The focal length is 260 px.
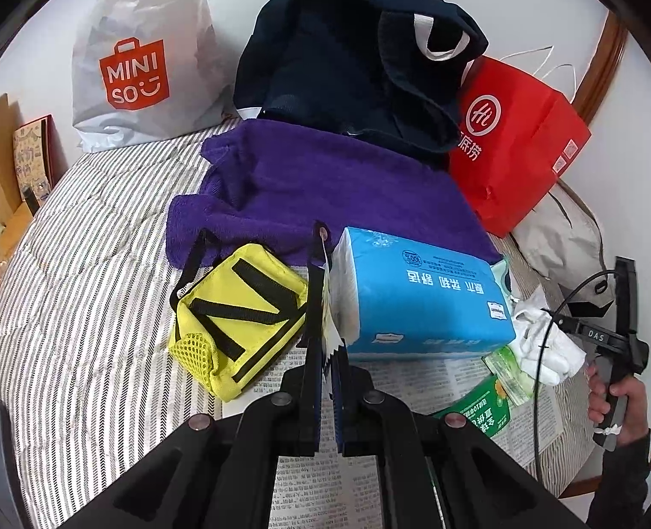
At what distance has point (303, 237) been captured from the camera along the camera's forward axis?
205mm

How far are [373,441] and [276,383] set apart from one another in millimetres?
115

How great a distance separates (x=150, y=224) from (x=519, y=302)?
36.2cm

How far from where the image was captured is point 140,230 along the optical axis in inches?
7.89

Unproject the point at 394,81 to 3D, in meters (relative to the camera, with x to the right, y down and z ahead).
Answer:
(0.096, -0.257, 0.292)

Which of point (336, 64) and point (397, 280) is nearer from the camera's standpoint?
point (397, 280)

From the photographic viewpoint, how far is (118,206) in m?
0.209

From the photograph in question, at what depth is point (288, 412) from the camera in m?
0.068

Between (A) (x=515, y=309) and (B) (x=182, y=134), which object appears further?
(B) (x=182, y=134)

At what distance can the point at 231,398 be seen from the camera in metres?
0.133

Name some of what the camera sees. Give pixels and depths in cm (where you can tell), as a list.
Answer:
- white Miniso bag [145,64]
- newspaper [311,487]: 11.8 cm
- red paper bag [516,141]: 27.4 cm
- navy garment [354,64]: 32.4 cm
- yellow pouch [239,320]: 16.5 cm
- purple towel [328,188]: 30.4 cm

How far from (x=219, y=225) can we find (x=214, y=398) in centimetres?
12.2

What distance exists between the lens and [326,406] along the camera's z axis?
0.518ft

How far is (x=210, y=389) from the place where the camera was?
12.8 centimetres

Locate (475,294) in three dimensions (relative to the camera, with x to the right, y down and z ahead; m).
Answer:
(0.119, 0.022, 0.183)

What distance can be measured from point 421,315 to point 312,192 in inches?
7.34

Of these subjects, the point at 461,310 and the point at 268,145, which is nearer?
the point at 461,310

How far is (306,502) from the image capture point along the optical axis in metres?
0.110
